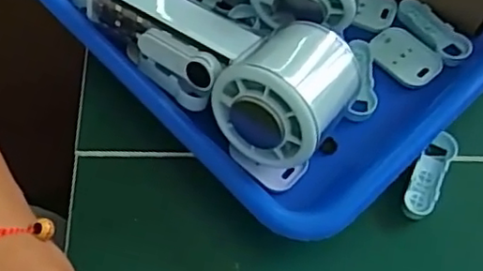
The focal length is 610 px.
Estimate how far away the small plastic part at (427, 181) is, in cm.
31.4
